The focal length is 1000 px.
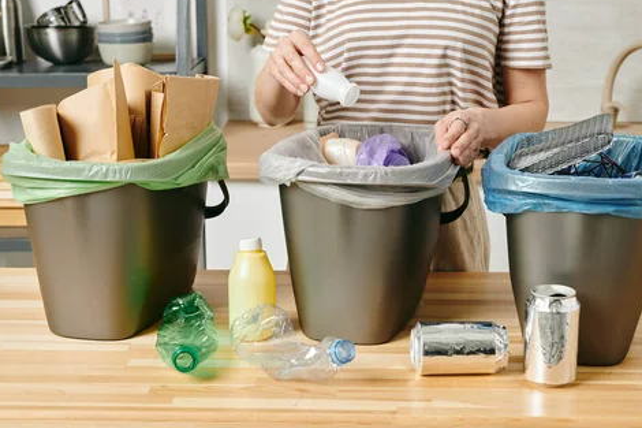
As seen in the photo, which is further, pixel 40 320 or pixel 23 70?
pixel 23 70

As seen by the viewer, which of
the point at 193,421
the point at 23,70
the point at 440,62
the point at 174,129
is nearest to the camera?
the point at 193,421

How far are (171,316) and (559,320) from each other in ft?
1.63

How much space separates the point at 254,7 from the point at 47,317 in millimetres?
1752

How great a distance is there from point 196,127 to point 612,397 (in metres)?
0.61

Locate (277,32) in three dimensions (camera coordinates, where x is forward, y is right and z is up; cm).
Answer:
(166, -7, 30)

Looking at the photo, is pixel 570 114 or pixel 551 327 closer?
pixel 551 327

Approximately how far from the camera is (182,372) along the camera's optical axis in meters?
1.17

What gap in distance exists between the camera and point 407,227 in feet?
3.93

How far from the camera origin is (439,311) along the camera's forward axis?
138 cm

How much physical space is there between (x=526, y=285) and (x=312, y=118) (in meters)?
1.75

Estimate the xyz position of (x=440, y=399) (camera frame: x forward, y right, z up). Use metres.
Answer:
(1.10, 0.13, -0.21)

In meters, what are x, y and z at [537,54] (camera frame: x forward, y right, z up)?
(1.60, 0.35, 0.26)

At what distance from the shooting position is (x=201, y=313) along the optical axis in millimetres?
1297

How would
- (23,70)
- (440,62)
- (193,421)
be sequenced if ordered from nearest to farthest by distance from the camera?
(193,421) → (440,62) → (23,70)

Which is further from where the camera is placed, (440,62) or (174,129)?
(440,62)

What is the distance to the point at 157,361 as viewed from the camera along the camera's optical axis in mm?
1214

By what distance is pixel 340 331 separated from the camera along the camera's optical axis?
1247 mm

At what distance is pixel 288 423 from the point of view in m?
1.06

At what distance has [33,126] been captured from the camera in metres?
1.22

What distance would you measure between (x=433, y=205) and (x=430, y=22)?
1.54 ft

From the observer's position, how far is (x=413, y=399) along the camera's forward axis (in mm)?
1104

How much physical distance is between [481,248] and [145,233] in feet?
2.40
